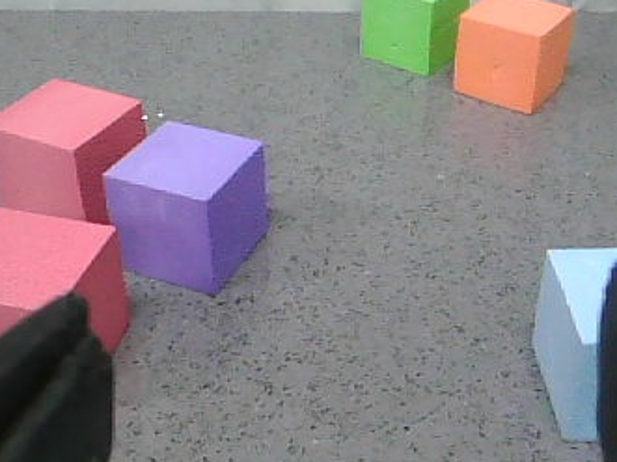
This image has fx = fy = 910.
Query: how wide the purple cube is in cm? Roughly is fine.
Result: 9 cm.
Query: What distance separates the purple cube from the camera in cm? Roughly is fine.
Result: 44 cm.
